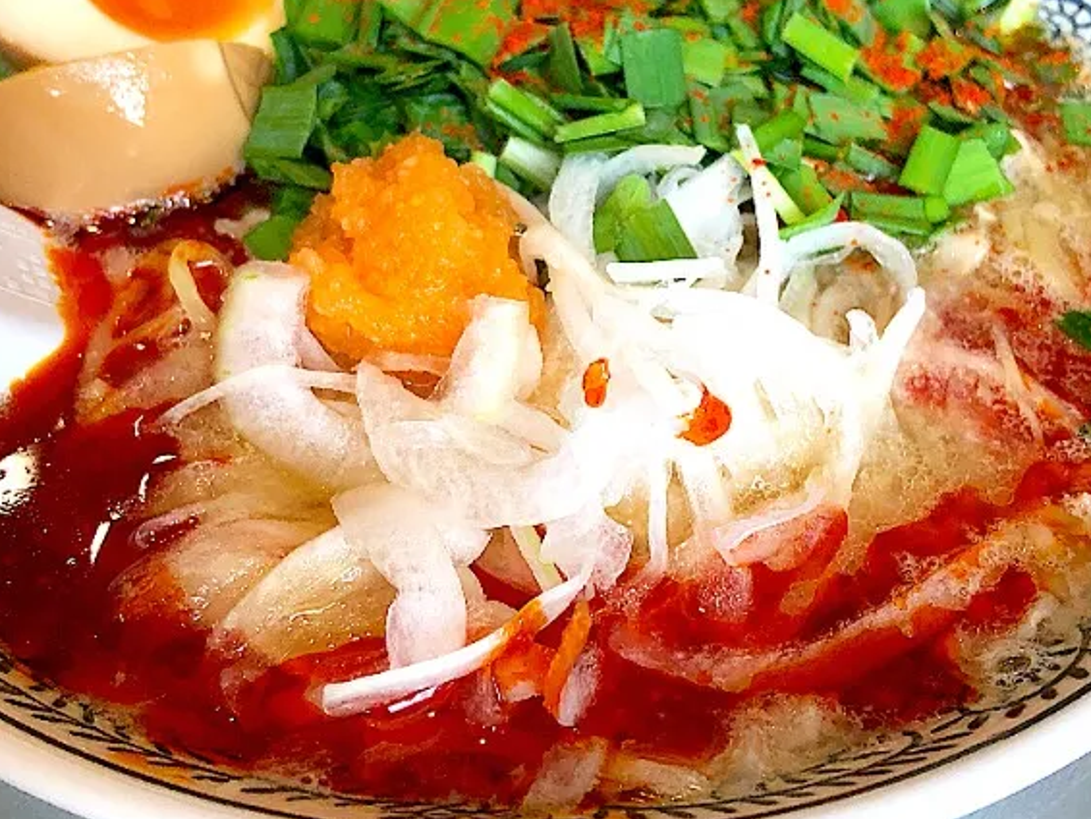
Input: What depth does the camera see the sliced white onion at pixel (448, 663) at? (in cm) Leave out the unit.
Output: 24.5
